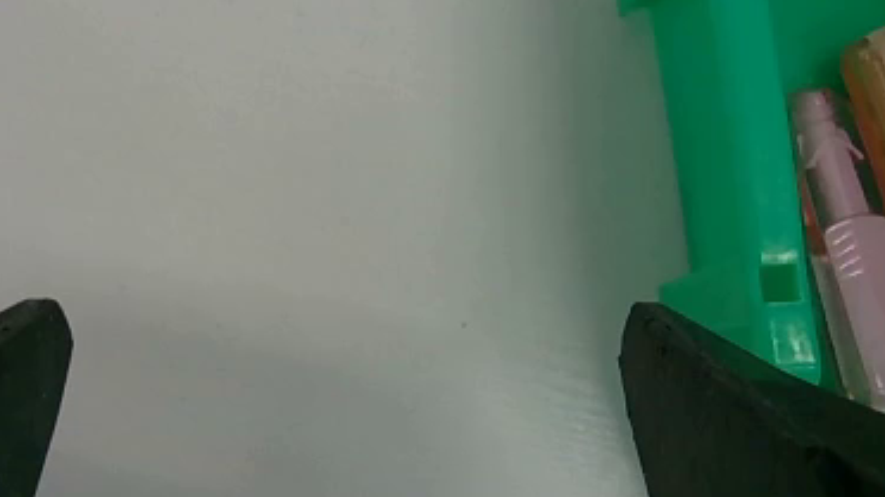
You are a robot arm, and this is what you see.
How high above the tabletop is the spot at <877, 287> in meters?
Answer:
0.016
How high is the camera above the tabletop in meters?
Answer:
0.249
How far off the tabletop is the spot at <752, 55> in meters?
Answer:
0.077
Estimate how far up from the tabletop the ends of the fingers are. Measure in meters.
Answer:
0.100
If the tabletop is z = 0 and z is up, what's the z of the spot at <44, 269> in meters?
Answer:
0.000
